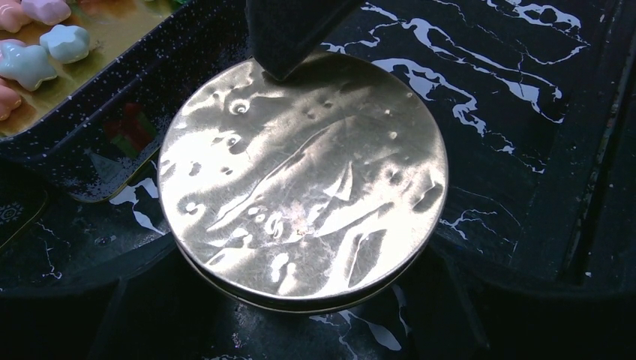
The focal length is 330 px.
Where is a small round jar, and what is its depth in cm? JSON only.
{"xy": [303, 164], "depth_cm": 8.9}
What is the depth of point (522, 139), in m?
0.177
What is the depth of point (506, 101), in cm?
18.9
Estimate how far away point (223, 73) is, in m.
0.104
